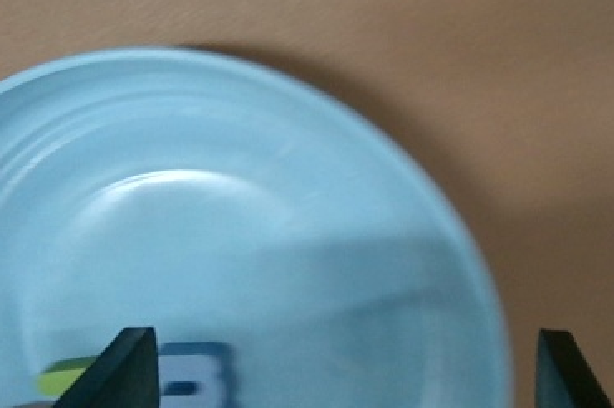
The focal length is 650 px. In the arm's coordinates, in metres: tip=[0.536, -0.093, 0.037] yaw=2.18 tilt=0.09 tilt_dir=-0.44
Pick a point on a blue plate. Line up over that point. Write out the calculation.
Blue plate: at (191, 194)
Going straight down, the gripper lands at: (364, 301)
Offset right in the image: about -0.054 m
Offset up in the image: about 0.036 m
Image right, in the arm's axes = (cos(yaw), sin(yaw)) = (cos(2.18), sin(2.18)) = (-0.572, 0.820)
Image up, in the arm's axes = (-sin(yaw), cos(yaw)) = (-0.820, -0.572)
Move = offset right * image right + offset up * image up = -0.054 * (-0.572, 0.820) + 0.036 * (-0.820, -0.572) = (0.001, -0.065) m
Target = tip + move = (0.536, -0.093) + (0.001, -0.065) = (0.537, -0.158) m
Distance to move = sqrt(0.001^2 + (-0.065)^2) = 0.065 m
Already lined up (within 0.02 m)? 0.065 >= 0.02, so no
